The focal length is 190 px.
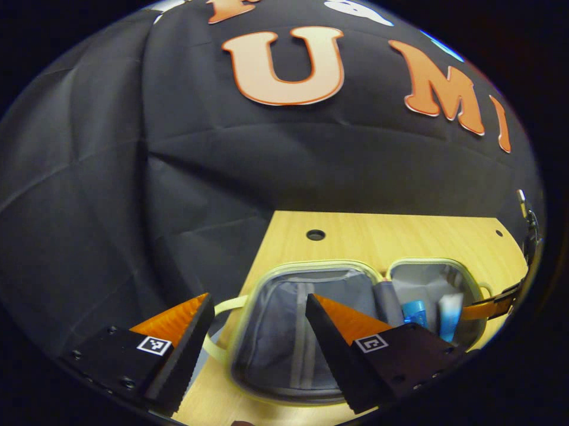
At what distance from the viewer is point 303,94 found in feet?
1.366

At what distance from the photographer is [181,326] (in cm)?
7.8

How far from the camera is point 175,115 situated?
1.523ft

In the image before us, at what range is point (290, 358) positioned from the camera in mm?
206

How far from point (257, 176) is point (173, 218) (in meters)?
0.359

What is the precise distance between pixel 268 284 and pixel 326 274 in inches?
4.61

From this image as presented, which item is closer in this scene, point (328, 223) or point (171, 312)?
point (171, 312)

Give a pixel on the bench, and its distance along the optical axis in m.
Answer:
(383, 236), 0.547 m

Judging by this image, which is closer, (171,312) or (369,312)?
(171,312)

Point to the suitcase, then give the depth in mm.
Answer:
(294, 349), 223 mm

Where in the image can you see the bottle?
(415,312)

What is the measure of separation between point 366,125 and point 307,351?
600 millimetres

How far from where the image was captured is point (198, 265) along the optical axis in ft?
2.324

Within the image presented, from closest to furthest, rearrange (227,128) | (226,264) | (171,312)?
(171,312), (227,128), (226,264)

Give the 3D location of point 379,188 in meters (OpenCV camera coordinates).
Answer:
(0.318, -0.092, 0.571)

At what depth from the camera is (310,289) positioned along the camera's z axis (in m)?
0.338

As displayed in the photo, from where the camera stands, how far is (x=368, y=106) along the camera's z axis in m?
0.411

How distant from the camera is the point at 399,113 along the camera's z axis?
398 millimetres

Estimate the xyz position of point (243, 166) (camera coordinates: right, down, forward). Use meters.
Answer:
(-0.129, -0.171, 0.581)

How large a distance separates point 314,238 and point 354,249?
12.8 centimetres
